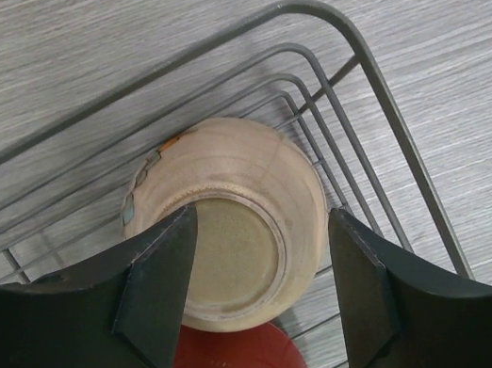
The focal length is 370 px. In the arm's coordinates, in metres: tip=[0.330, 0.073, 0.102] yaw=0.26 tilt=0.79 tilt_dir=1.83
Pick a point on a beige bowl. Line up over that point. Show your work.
Beige bowl: at (254, 187)
Spot straight below the gripper: (260, 216)
Offset right in the image ≈ -0.003 m
Offset up in the image ≈ 0.011 m
Image right, in the arm's axes = (cos(yaw), sin(yaw)) = (cos(0.26), sin(0.26)) = (0.966, 0.257)
Image up, in the arm's axes = (-sin(yaw), cos(yaw)) = (-0.257, 0.966)
Move = offset right · image right + offset up · image up = -0.003 · (0.966, 0.257) + 0.011 · (-0.257, 0.966) = (-0.006, 0.010) m
New position = tip + move = (0.330, 0.073) + (-0.006, 0.010) = (0.324, 0.083) m
Distance to move = √((-0.006)² + 0.010²) = 0.012 m
Already lined up (within 0.02 m)? 0.012 < 0.02, so yes
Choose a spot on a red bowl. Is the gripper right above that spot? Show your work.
Red bowl: at (252, 364)
Spot straight below the gripper: (260, 216)
Offset right in the image ≈ -0.005 m
Offset up in the image ≈ -0.090 m
Image right, in the arm's axes = (cos(yaw), sin(yaw)) = (cos(0.26), sin(0.26)) = (0.966, 0.257)
Image up, in the arm's axes = (-sin(yaw), cos(yaw)) = (-0.257, 0.966)
Move = offset right · image right + offset up · image up = -0.005 · (0.966, 0.257) + (-0.090) · (-0.257, 0.966) = (0.018, -0.088) m
New position = tip + move = (0.330, 0.073) + (0.018, -0.088) = (0.348, -0.015) m
Distance to move = √(0.018² + (-0.088)²) = 0.090 m
Lined up (within 0.02 m)? 0.090 ≥ 0.02, so no
